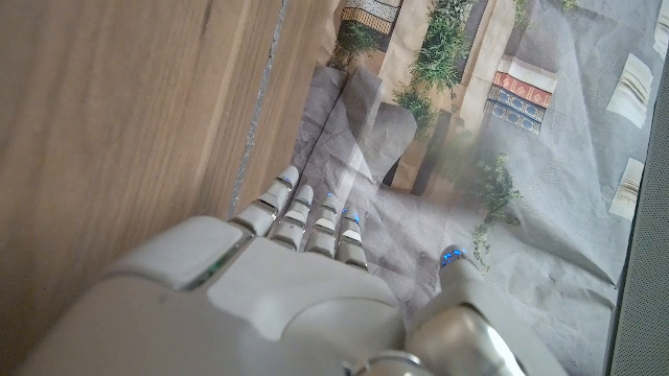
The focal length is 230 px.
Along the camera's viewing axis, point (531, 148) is 21.7 in out.
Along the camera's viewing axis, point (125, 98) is 4.5 in out.
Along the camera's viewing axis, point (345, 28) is 21.4 in out.
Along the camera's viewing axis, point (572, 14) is 21.7 in out.
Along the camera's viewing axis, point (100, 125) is 4.2 in out.
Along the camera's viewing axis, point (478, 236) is 22.7 in out.
